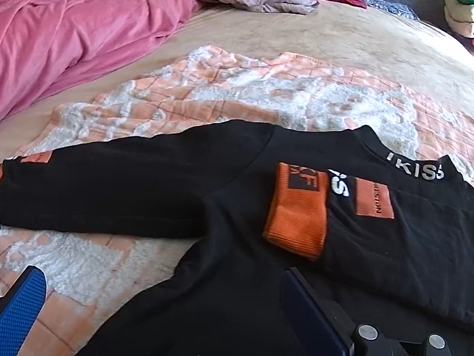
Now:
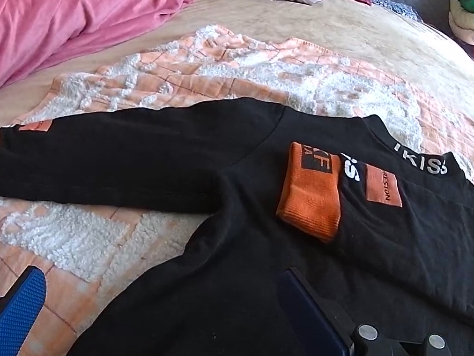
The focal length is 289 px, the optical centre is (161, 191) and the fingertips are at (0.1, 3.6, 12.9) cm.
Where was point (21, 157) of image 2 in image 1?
[23, 188]
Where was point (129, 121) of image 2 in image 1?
[124, 150]
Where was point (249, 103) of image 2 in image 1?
[238, 125]
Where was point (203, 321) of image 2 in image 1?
[188, 339]
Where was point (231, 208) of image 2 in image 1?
[216, 233]
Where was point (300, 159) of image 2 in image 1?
[287, 179]
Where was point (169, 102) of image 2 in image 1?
[162, 129]
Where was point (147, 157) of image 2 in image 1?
[139, 186]
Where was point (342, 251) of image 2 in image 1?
[328, 268]
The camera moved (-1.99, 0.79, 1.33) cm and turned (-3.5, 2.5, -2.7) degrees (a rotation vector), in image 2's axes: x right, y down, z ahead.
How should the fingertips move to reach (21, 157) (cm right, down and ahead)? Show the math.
Match in image 1: (23, 188)
Lens distortion: too large to triangulate
Estimated depth ~ 30.1 cm
Right of the camera ~ -16.0 cm
Down from the camera ~ -3.8 cm
Offset = (right, down, depth) - fingertips = (-16.0, -3.8, 30.1) - (0.1, 3.6, 12.9) = (-16.1, -7.4, 17.2) cm
Between the fingers? no
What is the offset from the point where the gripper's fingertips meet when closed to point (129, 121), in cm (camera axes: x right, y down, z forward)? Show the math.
Match in image 1: (124, 150)
Lens distortion: small
Corrected for the turn = (124, 150) rotated by (3.5, -2.5, 2.7) degrees = (113, 129)
Parallax in x = 113 - 129 = -16 px
Pixels from centre = 113 - 161 = -48 px
Depth = (focal length * move right - pixels from centre * move ahead) / parallax = (289 * (-1.99) - (-48) * 1.33) / (-16) = (-575.11 - (-63.84)) / (-16) = -511.27 / (-16) = 32.0 cm
Right of the camera ~ -3.6 cm
Down from the camera ~ -7.9 cm
Offset = (right, down, depth) - fingertips = (-3.6, -7.9, 32.0) - (0.1, 3.6, 12.9) = (-3.7, -11.5, 19.1) cm
Between the fingers? no
